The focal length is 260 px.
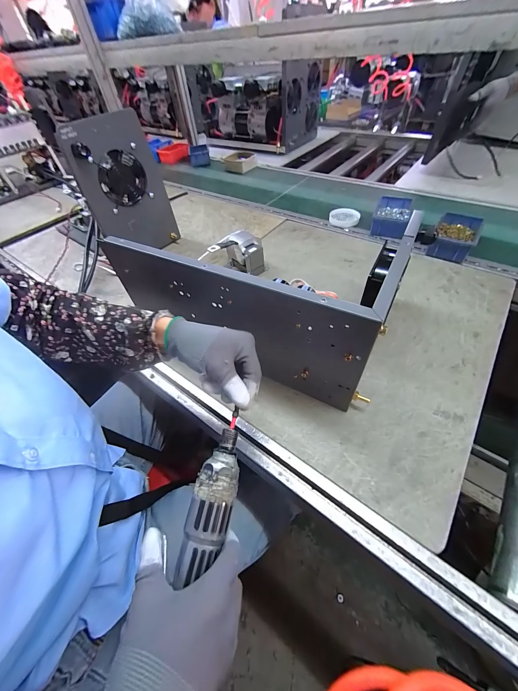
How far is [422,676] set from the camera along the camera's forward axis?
161 millimetres

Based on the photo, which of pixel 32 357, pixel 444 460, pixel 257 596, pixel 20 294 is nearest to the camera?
pixel 32 357

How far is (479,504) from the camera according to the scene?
1.735 ft

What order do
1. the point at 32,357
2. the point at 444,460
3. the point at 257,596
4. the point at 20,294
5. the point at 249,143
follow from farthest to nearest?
the point at 249,143
the point at 257,596
the point at 444,460
the point at 20,294
the point at 32,357

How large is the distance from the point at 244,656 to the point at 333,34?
1.549 m

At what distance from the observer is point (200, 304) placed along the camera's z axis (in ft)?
1.336

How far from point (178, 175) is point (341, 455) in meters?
1.321

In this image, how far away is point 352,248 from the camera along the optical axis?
0.698 meters

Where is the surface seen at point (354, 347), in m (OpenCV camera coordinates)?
(0.112, 0.002, 0.308)

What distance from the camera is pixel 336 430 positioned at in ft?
1.308

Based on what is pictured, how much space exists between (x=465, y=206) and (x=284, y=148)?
2.761 ft

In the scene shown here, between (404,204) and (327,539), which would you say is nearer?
(404,204)

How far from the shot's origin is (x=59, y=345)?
33.9 centimetres

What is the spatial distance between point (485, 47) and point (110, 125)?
2.351ft

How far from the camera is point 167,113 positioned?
1.597 meters

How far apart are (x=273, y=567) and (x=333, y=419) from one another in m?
0.783

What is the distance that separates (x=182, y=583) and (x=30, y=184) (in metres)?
1.741

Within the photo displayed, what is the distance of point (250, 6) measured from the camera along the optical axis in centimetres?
126.5

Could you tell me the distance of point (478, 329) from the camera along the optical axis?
0.502 meters

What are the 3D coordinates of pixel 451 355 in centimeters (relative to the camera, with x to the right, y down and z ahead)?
(34.5, 1.7, 47.1)

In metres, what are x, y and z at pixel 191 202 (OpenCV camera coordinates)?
(-0.253, -0.532, 0.982)

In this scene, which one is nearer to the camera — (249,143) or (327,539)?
(327,539)

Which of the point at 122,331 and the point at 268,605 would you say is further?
the point at 268,605
